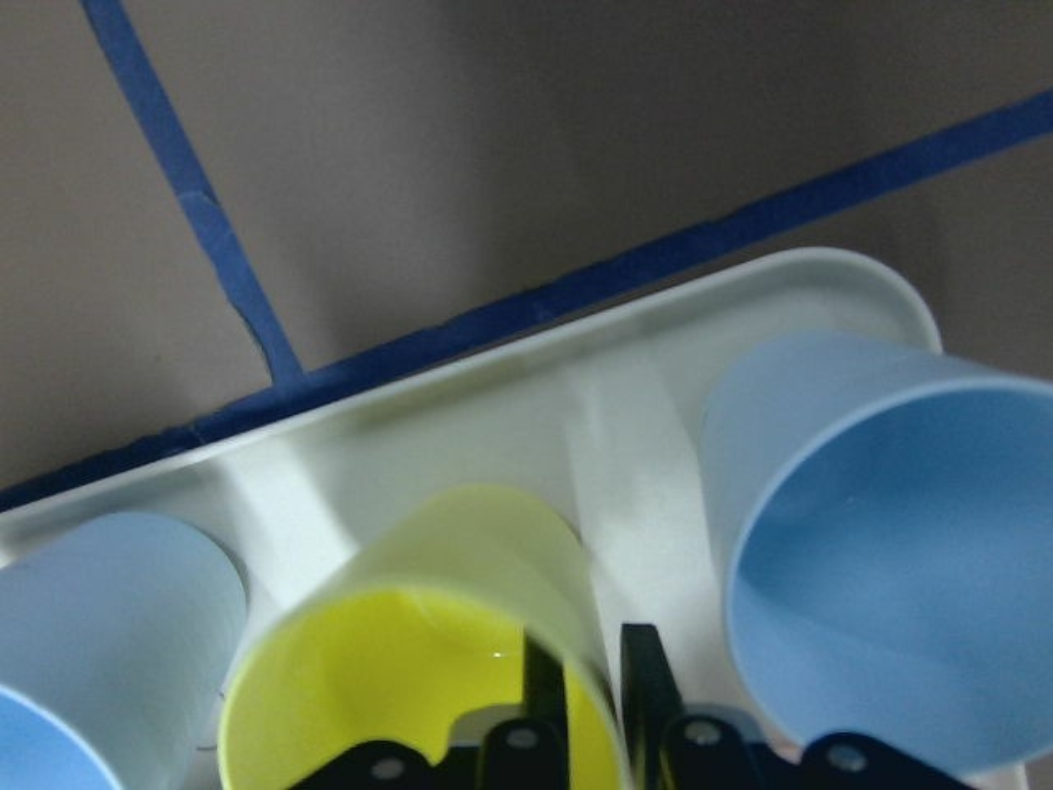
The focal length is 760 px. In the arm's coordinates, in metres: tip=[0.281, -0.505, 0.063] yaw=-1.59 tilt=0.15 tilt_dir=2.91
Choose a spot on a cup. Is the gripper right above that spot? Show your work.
Cup: at (122, 616)
Going straight down, the gripper lands at: (586, 610)
Offset right in the image ≈ -0.104 m
Offset up in the image ≈ 0.008 m
Image right, in the arm's axes = (cos(yaw), sin(yaw)) = (cos(-1.59), sin(-1.59)) = (-0.019, -1.000)
Image up, in the arm's axes = (-sin(yaw), cos(yaw)) = (1.000, -0.019)
Move = offset right · image right + offset up · image up = -0.104 · (-0.019, -1.000) + 0.008 · (1.000, -0.019) = (0.010, 0.104) m
New position = tip + move = (0.281, -0.505) + (0.010, 0.104) = (0.291, -0.401) m
Distance to move = √(0.010² + 0.104²) = 0.104 m
Lined up (within 0.02 m)? 0.104 ≥ 0.02, so no
